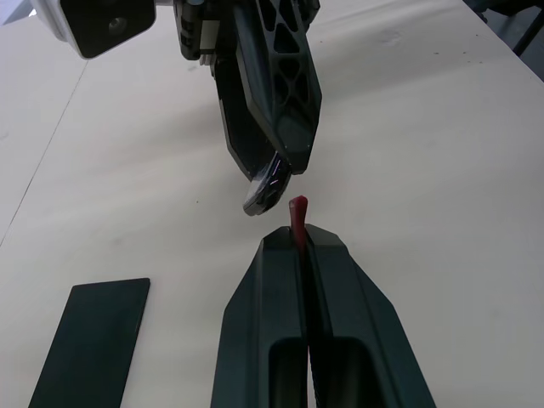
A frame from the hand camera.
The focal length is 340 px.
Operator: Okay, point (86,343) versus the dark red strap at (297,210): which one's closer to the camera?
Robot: dark red strap at (297,210)
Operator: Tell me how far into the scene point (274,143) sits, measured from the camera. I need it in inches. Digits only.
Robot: 4.2
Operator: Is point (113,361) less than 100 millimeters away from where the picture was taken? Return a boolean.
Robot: false
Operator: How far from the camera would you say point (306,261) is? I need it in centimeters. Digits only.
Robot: 7.8
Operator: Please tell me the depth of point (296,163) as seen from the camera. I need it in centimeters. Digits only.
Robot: 10.3
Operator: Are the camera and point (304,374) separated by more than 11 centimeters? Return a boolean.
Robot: false
